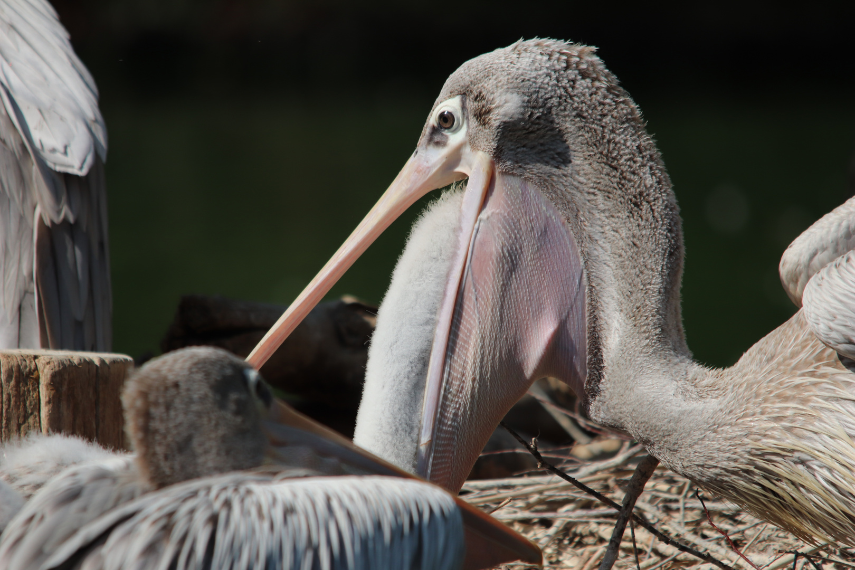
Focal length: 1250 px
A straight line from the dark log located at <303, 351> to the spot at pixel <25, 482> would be 67.3 centimeters long.
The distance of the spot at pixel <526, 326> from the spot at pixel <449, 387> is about 8.2 centimeters.
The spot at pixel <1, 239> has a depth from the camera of 115.7 centimeters.
